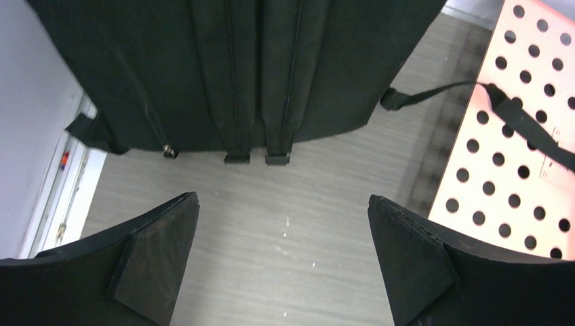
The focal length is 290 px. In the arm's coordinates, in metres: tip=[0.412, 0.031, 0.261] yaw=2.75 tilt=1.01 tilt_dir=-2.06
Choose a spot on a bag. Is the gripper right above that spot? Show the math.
Bag: pixel (203, 61)
Where the gripper would land: (256, 202)
Error right in the image ~ -0.051 m
Error up in the image ~ 0.108 m
Image right, in the arm's axes = (cos(yaw), sin(yaw)) = (cos(2.75), sin(2.75)) = (-0.924, 0.382)
Image up, in the arm's axes = (-sin(yaw), cos(yaw)) = (-0.382, -0.924)
Move = error right * image right + error up * image up = -0.051 * (-0.924, 0.382) + 0.108 * (-0.382, -0.924) = (0.006, -0.119) m
Target = tip + move = (0.412, 0.031) + (0.006, -0.119) = (0.418, -0.088) m
Distance to move = sqrt(0.006**2 + (-0.119)**2) = 0.119 m
Lined up (within 0.02 m)? 0.119 >= 0.02, so no
